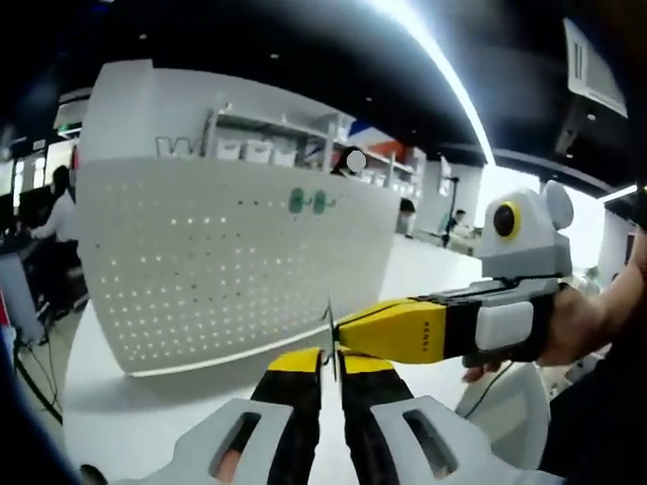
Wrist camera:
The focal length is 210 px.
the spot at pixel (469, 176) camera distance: 4.4 meters
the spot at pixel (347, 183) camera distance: 0.4 meters
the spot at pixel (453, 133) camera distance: 3.5 meters
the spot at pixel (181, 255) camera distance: 0.3 meters
